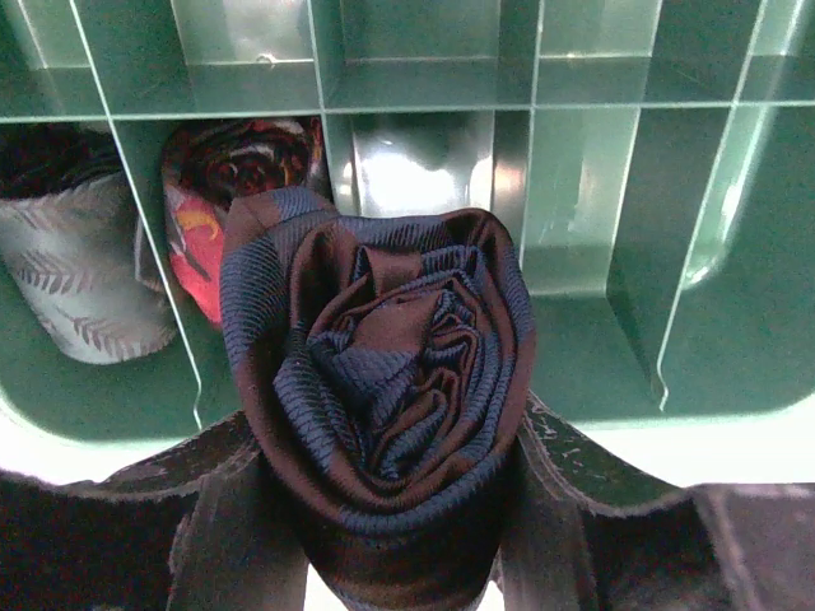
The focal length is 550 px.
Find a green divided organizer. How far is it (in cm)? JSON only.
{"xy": [704, 145], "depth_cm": 17.7}
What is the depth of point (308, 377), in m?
0.095
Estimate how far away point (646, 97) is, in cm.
16.2
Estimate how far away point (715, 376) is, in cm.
22.8
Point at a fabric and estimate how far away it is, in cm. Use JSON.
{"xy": [49, 187], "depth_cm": 16.1}
